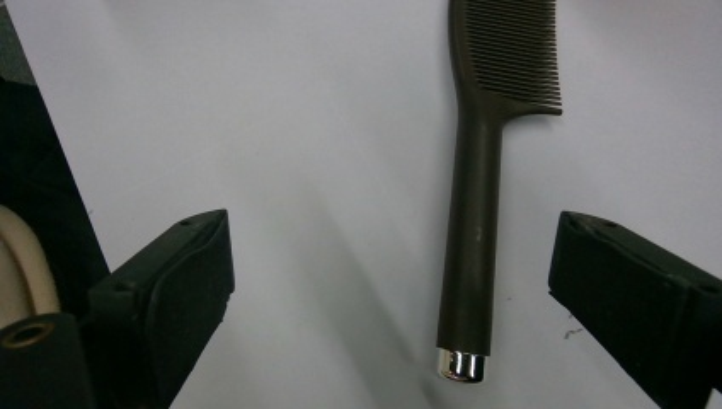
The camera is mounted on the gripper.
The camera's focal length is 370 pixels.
how long the handle at (467, 293) is in mm? Digits only.
96

i need the depth for the dark plastic comb at (503, 36)
[mm] Digits only.
169

For my lab report, what is the width of the handle at (467, 293) in mm? Digits only.
17

From the camera, how far is the handle at (467, 293) in mm? Digits only.
130

